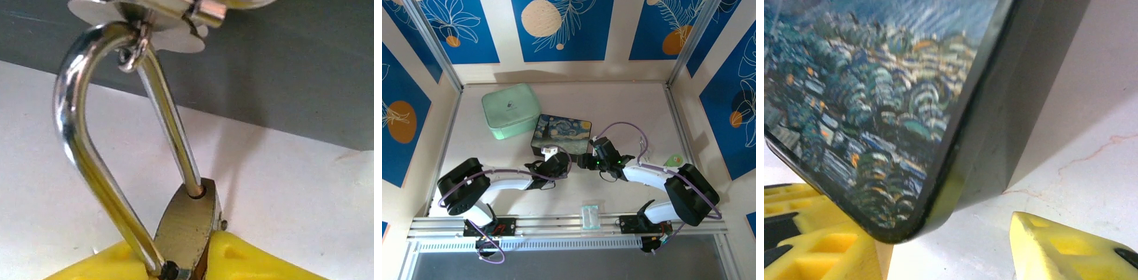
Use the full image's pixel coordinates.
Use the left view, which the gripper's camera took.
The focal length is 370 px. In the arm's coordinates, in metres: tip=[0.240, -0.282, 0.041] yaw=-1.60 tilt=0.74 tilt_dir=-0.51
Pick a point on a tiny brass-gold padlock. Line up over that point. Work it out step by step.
Tiny brass-gold padlock: pixel (191, 224)
Where the gripper would land: (181, 254)
Error right in the picture ~ 0.004 m
Error up in the picture ~ 0.007 m
Picture right, in the arm's axes = (cos(yaw), sin(yaw)) = (cos(-1.60), sin(-1.60)) = (-0.029, -1.000)
Picture up, in the arm's axes = (-sin(yaw), cos(yaw)) = (1.000, -0.029)
Move = error right * picture right + error up * picture up = 0.004 * (-0.029, -1.000) + 0.007 * (1.000, -0.029) = (0.007, -0.004) m
New position = tip + move = (0.240, -0.282) + (0.007, -0.004) = (0.247, -0.286) m
Distance to move = sqrt(0.007**2 + (-0.004)**2) = 0.008 m
Lined up before moving (within 0.02 m)? 0.008 < 0.02, so yes
